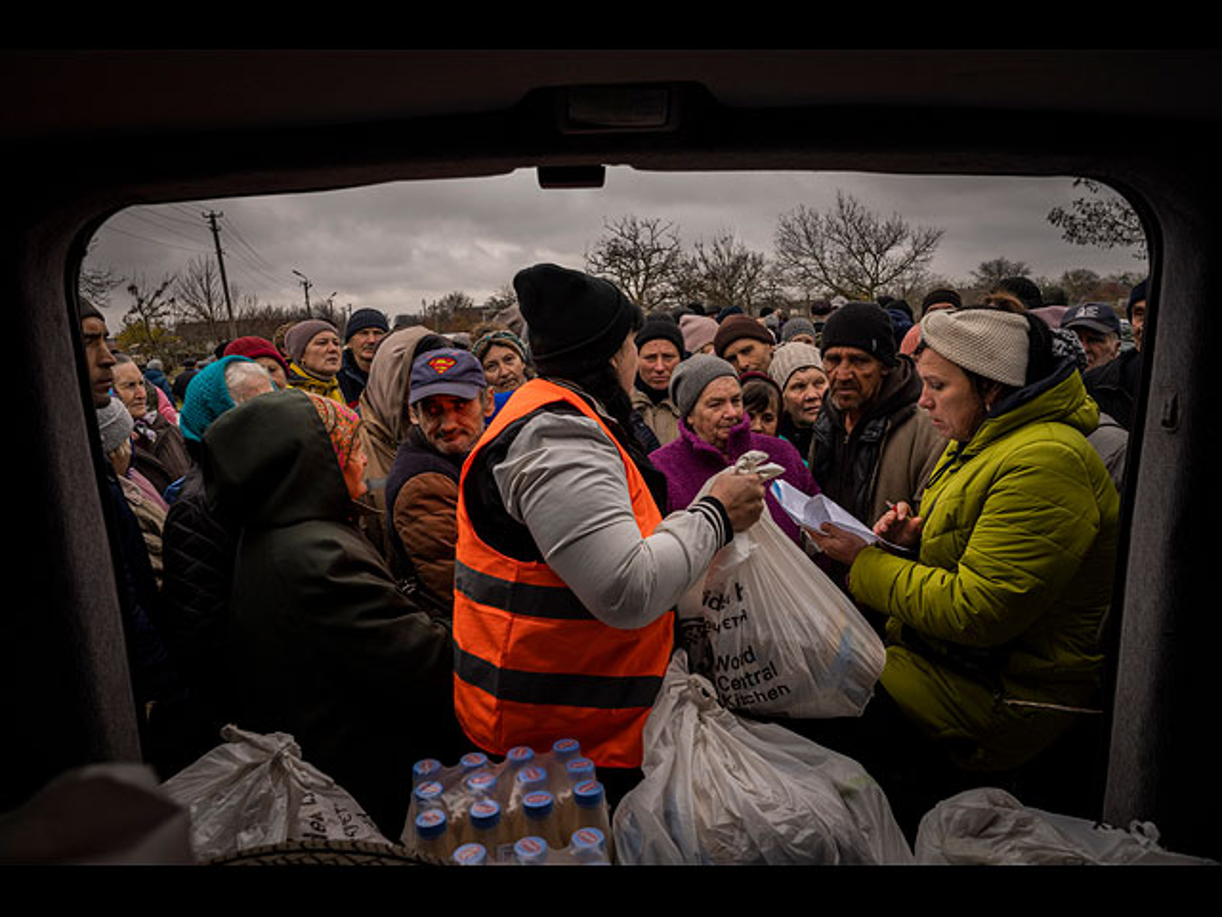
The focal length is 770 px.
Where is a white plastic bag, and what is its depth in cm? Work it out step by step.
Position in the image: (747, 791)
Opposite edges: (644, 765), (904, 837)
Size in the image = sqrt((904 - 644)^2 + (837 - 765)^2) = 270 px
Physical size: about 37.5 cm
Distance from the camera = focal length * physical size / size in the image = 770 * 37.5 / 270 = 106.9 cm
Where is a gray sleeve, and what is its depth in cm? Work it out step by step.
Position in the image: (602, 522)
Opposite edges: (514, 442), (682, 595)
Size in the image = sqrt((682 - 514)^2 + (595 - 442)^2) = 227 px
Physical size: about 29.2 cm
Distance from the camera = focal length * physical size / size in the image = 770 * 29.2 / 227 = 99.0 cm
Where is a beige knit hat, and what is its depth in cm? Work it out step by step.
Position in the image: (980, 342)
Opposite edges: (921, 319), (1026, 358)
Size in the image = sqrt((1026 - 921)^2 + (358 - 319)^2) = 112 px
Physical size: about 19.1 cm
Distance from the camera = focal length * physical size / size in the image = 770 * 19.1 / 112 = 131.3 cm
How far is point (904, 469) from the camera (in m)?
1.864
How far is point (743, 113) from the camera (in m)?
0.948
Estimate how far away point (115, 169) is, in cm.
96.1
